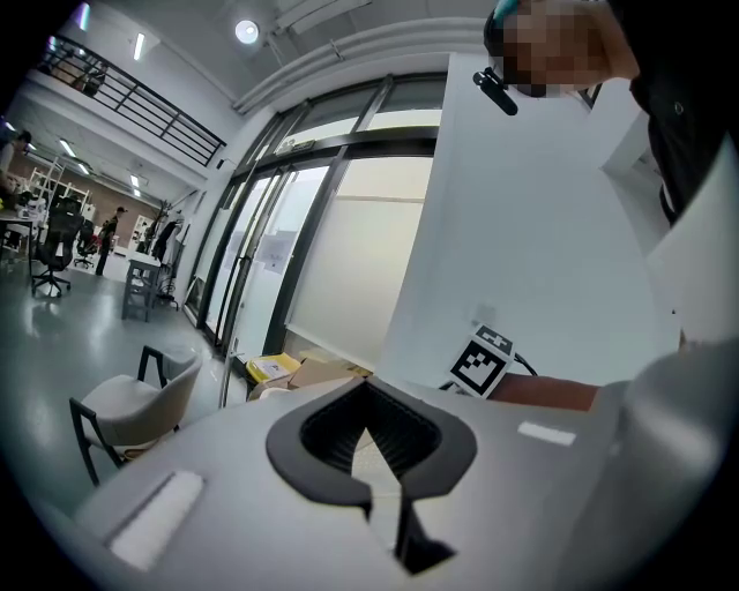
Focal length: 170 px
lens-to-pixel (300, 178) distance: 1.7 m
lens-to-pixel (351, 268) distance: 1.3 m
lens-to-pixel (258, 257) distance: 1.7 m
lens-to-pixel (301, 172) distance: 1.7 m
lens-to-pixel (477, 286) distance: 0.7 m
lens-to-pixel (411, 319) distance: 0.7 m
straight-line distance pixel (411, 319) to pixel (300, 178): 2.0 m
